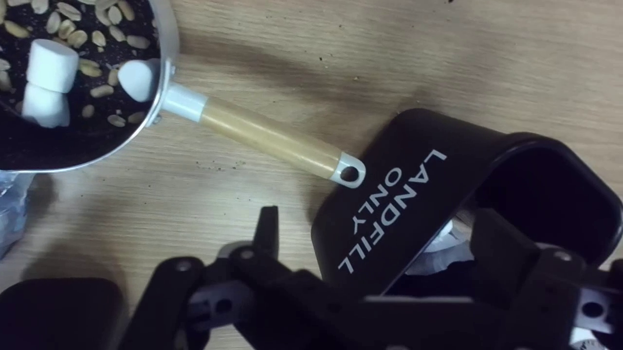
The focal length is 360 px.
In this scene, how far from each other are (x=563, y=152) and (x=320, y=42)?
198 mm

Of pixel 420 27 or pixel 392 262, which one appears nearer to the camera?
pixel 392 262

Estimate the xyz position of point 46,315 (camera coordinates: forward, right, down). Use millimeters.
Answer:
(289, -214, 113)

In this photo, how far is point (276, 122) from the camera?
0.251 metres

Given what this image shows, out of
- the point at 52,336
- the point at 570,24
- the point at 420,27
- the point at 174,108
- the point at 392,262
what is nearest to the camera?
the point at 392,262

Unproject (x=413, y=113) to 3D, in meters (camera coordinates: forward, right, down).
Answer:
(0.302, 0.087, -0.054)

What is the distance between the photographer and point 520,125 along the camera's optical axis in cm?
36.9

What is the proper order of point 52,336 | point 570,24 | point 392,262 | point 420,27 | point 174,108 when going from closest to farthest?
point 392,262, point 174,108, point 52,336, point 420,27, point 570,24

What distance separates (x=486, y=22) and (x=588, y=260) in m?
0.218

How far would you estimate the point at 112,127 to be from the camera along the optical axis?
0.295 meters

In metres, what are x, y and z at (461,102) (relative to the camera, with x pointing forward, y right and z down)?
(0.349, 0.147, -0.073)

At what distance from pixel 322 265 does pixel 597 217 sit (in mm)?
187

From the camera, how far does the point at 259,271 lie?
0.106 meters

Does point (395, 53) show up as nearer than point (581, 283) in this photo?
No

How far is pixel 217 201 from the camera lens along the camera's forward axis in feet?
1.135

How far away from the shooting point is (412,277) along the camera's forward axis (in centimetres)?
34.0

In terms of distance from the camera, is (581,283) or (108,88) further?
(108,88)

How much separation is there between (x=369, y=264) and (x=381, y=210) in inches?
1.58

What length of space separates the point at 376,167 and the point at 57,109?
9.73 inches

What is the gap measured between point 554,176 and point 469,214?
63 mm

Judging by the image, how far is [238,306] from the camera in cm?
11.5

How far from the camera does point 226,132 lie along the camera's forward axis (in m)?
0.245

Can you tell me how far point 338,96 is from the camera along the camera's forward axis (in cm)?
32.6
